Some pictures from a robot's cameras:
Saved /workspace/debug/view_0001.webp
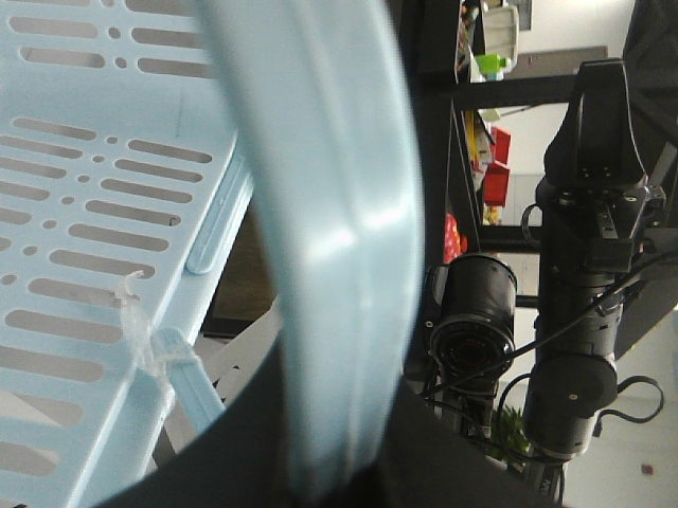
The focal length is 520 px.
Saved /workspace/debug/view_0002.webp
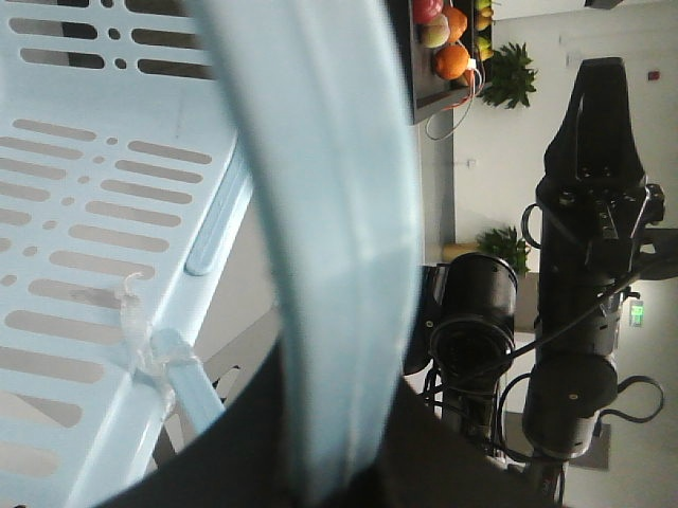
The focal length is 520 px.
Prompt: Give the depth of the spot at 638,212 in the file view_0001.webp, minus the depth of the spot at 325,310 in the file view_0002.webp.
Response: 0.254 m

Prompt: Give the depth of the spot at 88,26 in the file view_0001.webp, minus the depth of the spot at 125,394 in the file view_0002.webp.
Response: 0.087 m

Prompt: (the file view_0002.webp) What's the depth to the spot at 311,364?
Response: 0.081 m

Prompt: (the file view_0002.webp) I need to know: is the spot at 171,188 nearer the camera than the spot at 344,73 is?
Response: Nope

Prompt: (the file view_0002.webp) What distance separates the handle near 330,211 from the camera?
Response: 0.062 m

